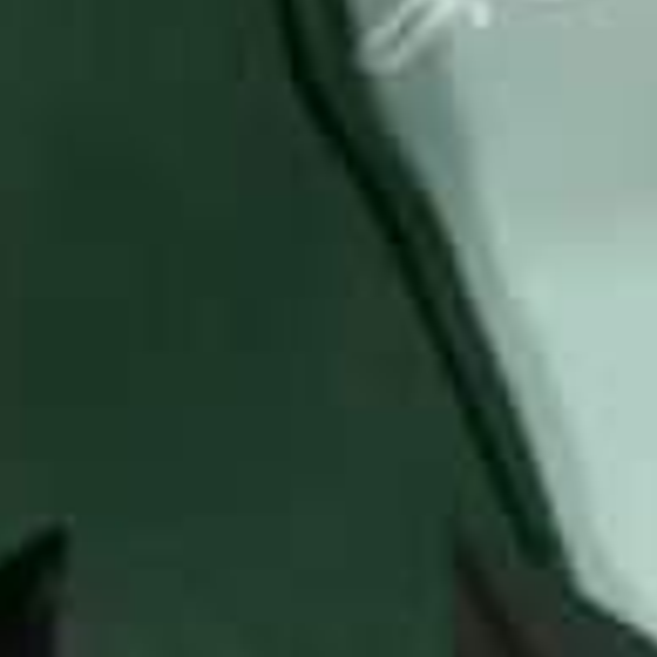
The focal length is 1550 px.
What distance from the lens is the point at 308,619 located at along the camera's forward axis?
0.989 feet

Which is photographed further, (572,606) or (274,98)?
(274,98)

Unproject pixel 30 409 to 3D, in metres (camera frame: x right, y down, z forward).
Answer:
(-0.065, 0.018, 0.338)

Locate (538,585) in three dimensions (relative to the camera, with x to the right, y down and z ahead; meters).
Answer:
(0.024, 0.029, 0.177)

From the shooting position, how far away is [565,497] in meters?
0.255

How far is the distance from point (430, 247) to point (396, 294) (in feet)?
0.038

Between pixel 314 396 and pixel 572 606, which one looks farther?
pixel 314 396

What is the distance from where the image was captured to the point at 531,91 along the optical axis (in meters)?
0.235

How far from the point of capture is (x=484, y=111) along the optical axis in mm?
241

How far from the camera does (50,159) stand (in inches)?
12.16

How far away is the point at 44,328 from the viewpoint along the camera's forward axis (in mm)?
326

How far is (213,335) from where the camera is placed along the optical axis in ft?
0.966

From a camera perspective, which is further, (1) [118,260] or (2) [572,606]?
(1) [118,260]

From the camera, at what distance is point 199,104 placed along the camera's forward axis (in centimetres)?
27.8

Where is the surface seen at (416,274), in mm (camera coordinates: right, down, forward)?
(15, -9, 259)

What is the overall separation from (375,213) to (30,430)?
0.381 ft

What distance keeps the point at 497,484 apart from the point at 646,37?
0.081 metres

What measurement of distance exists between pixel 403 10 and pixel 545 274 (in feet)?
0.155

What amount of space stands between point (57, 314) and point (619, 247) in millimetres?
133

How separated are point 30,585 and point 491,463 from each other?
108mm

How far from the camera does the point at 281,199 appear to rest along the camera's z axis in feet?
0.896
